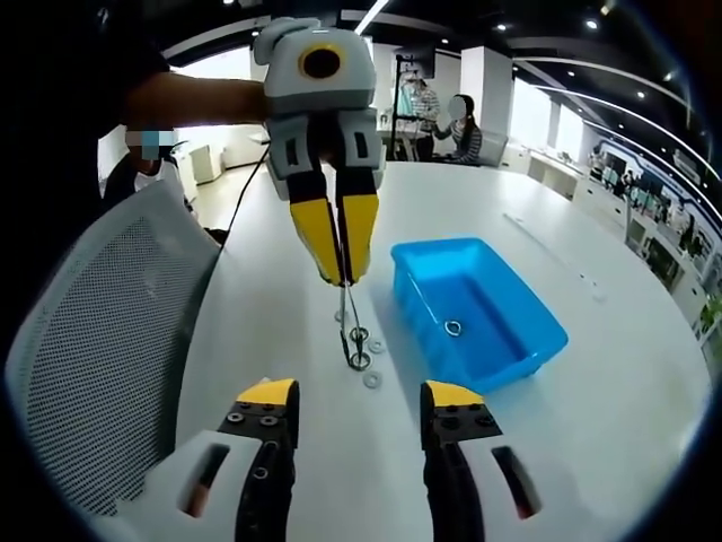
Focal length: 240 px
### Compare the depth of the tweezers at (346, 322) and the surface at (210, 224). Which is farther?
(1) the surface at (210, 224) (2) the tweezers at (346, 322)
1

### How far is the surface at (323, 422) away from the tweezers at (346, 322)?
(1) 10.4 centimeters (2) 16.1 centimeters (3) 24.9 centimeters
1

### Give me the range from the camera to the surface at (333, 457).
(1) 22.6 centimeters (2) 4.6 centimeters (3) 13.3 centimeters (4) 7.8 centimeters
3

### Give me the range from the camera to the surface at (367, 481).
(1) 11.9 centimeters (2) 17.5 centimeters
1

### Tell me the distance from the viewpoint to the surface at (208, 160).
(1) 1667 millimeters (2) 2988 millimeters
2

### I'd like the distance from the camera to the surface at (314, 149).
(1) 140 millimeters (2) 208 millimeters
1

